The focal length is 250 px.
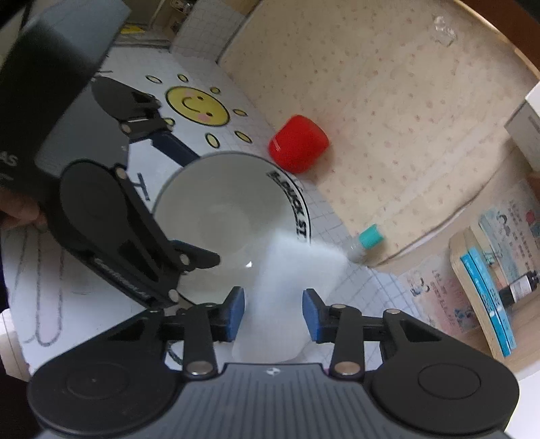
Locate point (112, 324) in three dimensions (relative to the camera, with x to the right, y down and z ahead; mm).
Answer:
(-111, 62, 139)

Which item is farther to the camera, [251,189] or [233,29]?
[233,29]

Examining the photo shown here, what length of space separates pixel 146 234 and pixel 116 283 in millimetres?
31

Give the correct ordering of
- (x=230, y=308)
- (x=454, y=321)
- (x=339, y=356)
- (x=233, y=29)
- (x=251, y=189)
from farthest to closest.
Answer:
(x=233, y=29) > (x=454, y=321) > (x=251, y=189) > (x=230, y=308) > (x=339, y=356)

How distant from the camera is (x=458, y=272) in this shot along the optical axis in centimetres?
19.3

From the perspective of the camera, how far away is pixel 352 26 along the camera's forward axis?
296mm

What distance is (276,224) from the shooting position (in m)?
0.195

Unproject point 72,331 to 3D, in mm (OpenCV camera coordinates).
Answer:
(-134, 65, 116)

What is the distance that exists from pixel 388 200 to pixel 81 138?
0.380m

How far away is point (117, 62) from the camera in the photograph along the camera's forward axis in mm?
293

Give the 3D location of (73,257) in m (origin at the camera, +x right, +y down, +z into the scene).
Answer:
(-0.149, 0.017, 0.142)

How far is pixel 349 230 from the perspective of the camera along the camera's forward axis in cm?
41.0

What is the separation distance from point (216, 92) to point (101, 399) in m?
0.497

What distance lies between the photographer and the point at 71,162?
8.0 cm

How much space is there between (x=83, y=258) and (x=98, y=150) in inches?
2.15

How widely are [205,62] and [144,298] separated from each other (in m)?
0.592

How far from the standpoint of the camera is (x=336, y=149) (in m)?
0.393

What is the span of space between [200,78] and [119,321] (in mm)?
467

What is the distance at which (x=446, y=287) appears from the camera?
29.5 cm

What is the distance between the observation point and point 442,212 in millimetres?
297

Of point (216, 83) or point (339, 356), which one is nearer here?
point (339, 356)

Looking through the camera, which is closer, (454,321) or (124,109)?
(124,109)

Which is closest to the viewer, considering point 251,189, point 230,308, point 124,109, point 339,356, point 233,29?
point 339,356
